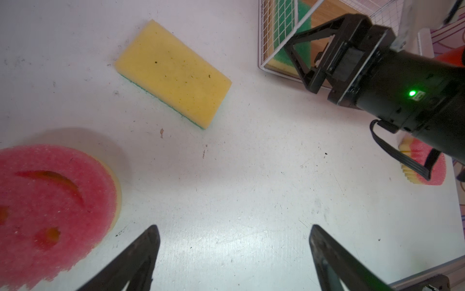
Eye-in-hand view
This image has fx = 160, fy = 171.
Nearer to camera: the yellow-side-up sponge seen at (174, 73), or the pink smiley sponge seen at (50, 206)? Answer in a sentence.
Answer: The pink smiley sponge is in front.
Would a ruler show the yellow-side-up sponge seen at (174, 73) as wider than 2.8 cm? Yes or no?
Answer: Yes.
